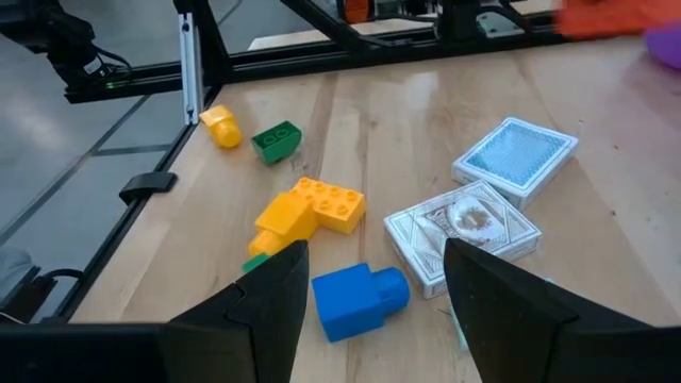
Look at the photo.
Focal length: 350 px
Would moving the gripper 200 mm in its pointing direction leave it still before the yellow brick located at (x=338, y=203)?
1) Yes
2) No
2) No
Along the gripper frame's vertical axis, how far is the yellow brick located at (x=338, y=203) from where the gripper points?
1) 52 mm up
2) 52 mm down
2) 52 mm down
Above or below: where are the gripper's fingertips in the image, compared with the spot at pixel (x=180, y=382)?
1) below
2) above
2) above
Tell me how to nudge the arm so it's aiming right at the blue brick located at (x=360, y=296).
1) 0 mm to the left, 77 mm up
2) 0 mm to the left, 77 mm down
2) 0 mm to the left, 77 mm down
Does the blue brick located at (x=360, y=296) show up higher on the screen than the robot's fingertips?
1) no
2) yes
1) no
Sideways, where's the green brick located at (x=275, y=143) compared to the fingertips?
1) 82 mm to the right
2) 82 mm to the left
2) 82 mm to the left
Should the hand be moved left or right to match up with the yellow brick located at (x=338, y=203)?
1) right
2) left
2) left
